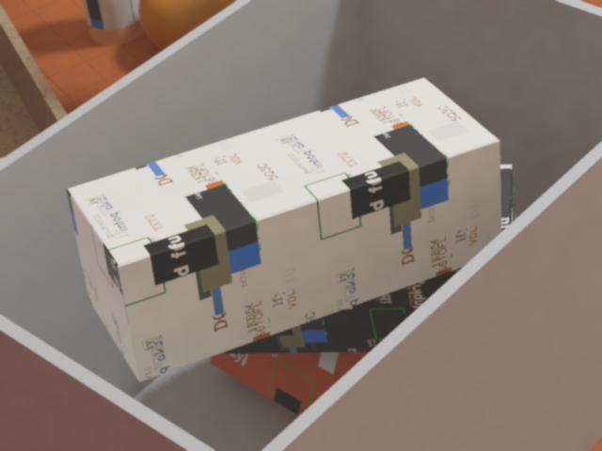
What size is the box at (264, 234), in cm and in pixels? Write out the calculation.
Real size ≈ 22.4 cm
Edge pixels: (87, 290), (500, 161)
Size in the image = √((500 − 87)² + (290 − 161)²) = 433 px
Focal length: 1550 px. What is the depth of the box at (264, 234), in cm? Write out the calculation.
Distance = focal length × real size ÷ size in the image = 1550 × 22.4 ÷ 433 = 80.2 cm
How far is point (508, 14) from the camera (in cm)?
92.5
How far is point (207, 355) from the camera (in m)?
0.772
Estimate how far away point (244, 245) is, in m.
0.749
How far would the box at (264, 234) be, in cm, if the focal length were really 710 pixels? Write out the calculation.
Distance = focal length × real size ÷ size in the image = 710 × 22.4 ÷ 433 = 36.7 cm
